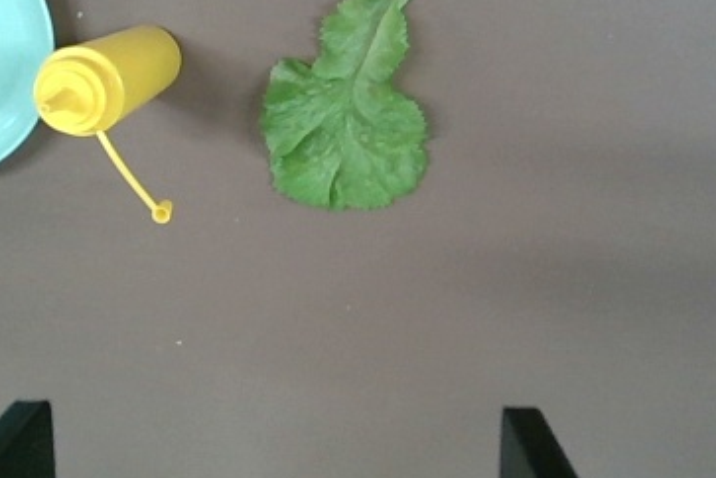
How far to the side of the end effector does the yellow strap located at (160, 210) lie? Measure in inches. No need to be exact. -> 3 inches left
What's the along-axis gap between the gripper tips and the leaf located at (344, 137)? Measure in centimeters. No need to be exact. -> 37 centimeters
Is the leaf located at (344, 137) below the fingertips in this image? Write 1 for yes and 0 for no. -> 0
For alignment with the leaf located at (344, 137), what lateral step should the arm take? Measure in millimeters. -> 21 millimeters right
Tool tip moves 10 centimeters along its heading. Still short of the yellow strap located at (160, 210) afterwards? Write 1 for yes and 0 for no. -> 1
